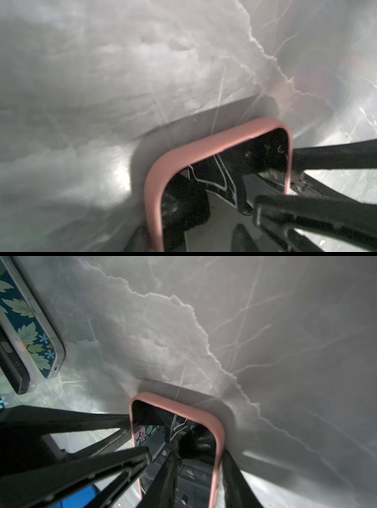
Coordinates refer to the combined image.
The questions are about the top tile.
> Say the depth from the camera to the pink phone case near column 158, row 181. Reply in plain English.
0.086 meters from the camera.
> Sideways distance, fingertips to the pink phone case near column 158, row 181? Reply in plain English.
0.011 meters left, roughly.
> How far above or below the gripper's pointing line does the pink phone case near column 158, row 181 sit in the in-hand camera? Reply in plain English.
Roughly 0.025 meters up.
